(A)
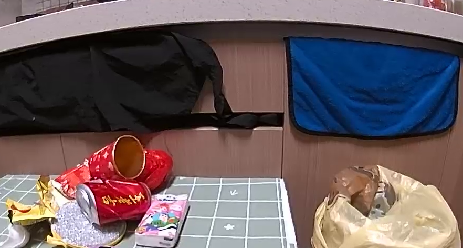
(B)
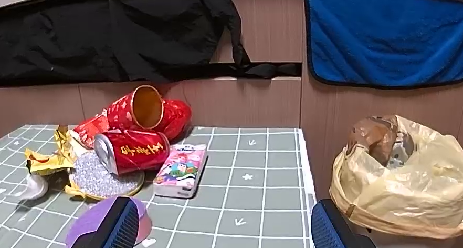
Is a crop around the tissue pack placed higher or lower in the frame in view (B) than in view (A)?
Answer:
higher
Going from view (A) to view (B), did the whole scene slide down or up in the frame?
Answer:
up
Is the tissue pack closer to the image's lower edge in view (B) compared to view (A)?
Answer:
no
